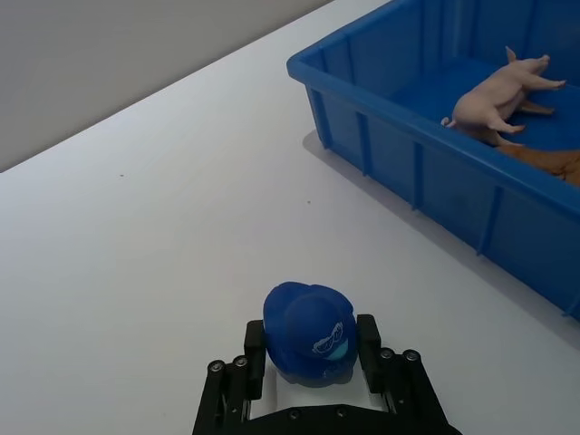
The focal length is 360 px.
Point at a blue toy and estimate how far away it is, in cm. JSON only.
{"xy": [308, 333], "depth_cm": 14.0}
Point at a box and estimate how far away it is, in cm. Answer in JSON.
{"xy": [413, 169], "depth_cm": 19.0}
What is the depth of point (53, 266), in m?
0.248
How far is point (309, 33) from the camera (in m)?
0.436
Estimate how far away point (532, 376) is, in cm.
15.1
